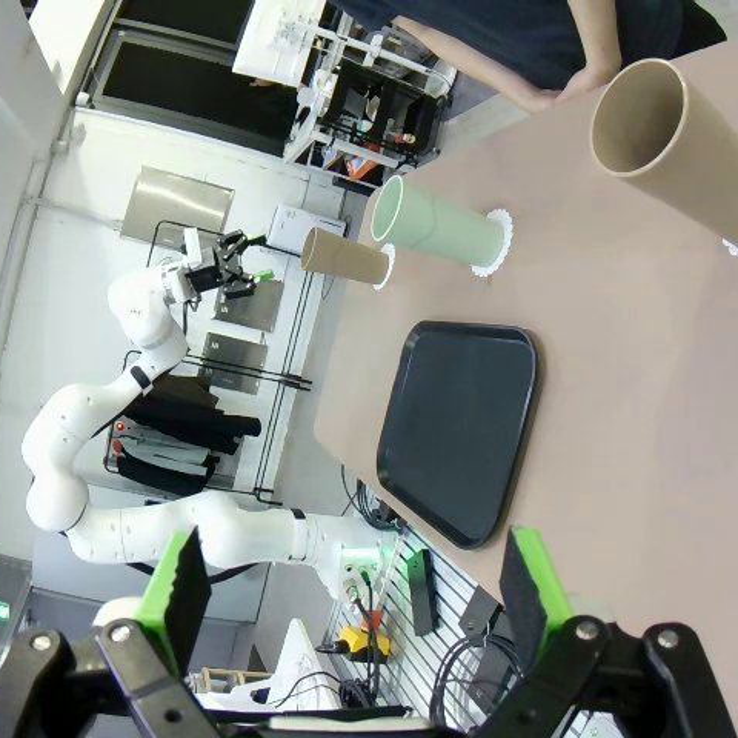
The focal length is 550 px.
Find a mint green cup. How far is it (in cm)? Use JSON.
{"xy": [415, 219], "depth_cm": 64.2}
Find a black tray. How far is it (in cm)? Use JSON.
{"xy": [452, 438], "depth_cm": 70.5}
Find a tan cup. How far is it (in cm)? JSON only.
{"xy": [715, 180], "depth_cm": 26.2}
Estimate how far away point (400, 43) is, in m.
3.218
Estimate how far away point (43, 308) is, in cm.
419.5
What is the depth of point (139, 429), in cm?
430.3
